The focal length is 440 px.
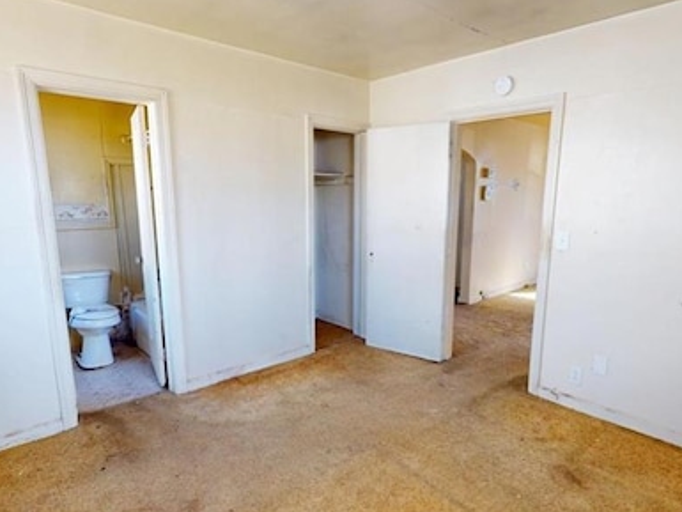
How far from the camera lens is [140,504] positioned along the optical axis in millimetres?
1889

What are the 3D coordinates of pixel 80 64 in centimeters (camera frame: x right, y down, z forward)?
(-137, -101, 237)

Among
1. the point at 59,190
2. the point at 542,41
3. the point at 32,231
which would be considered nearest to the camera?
the point at 32,231

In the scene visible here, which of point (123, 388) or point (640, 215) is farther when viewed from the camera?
point (123, 388)

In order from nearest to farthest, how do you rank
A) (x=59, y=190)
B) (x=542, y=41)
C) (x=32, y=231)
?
(x=32, y=231) < (x=542, y=41) < (x=59, y=190)

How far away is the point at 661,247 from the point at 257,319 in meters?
2.58

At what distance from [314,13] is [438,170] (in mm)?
1421

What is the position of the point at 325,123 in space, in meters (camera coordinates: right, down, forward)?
(-0.12, -1.04, 3.47)

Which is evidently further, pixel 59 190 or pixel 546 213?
pixel 59 190

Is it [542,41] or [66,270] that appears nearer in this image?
[542,41]

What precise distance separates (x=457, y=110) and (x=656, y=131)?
49.4 inches

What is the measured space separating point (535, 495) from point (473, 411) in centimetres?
76

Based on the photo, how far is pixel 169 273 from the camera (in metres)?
2.80

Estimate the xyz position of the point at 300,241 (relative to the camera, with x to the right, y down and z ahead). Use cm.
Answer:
(-31, -10, 344)

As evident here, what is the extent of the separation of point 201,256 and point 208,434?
3.71ft

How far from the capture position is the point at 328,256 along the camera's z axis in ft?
14.7

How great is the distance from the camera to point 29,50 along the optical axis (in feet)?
7.25

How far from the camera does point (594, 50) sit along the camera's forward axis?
8.09 ft

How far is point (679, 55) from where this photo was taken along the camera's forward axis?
7.17ft

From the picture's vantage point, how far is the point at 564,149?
8.60 feet

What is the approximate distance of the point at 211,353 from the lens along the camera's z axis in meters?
3.04

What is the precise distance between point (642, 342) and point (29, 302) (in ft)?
10.9

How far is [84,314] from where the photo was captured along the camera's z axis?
3.35 m
